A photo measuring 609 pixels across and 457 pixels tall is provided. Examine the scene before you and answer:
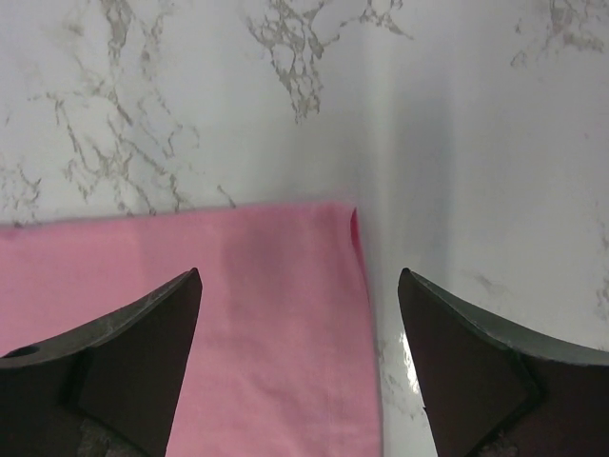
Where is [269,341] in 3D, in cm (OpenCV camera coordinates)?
(-1.6, 5.3, 17.6)

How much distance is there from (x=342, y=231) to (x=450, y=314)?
0.242ft

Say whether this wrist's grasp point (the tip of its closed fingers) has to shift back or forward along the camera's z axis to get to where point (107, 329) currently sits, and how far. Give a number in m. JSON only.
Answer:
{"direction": "back", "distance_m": 0.060}

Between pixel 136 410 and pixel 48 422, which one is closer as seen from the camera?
pixel 48 422

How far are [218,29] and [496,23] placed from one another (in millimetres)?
114

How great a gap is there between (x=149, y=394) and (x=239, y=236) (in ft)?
0.271

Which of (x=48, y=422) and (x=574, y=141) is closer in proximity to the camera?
(x=48, y=422)

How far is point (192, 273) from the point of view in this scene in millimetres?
144

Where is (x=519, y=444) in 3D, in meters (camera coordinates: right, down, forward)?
(0.041, 0.041, 0.070)

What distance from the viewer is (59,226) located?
0.594 feet

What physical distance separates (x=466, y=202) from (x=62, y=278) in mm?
195

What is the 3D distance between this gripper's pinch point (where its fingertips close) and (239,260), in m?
0.036

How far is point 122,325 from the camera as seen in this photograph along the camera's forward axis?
9.1 cm

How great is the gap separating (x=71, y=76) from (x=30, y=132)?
0.113ft

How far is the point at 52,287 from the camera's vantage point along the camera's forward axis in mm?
186

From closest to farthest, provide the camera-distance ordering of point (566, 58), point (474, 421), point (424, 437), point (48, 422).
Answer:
point (48, 422) → point (474, 421) → point (566, 58) → point (424, 437)

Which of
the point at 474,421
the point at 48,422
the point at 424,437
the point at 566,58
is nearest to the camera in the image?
the point at 48,422

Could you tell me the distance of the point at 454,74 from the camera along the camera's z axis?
15.0 centimetres

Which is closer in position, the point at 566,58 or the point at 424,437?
the point at 566,58

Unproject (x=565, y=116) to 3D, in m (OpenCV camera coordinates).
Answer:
(0.105, -0.045, 0.147)

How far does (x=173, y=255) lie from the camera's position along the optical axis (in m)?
0.176

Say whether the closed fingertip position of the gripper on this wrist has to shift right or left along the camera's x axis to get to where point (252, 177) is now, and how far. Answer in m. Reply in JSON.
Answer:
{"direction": "left", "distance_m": 0.020}

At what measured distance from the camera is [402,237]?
0.162 meters

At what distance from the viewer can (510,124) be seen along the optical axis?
0.492 feet

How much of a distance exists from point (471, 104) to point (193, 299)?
0.444 ft

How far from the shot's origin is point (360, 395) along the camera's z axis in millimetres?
174

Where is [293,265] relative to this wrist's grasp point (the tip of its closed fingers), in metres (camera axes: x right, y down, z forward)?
(-0.002, -0.005, 0.020)
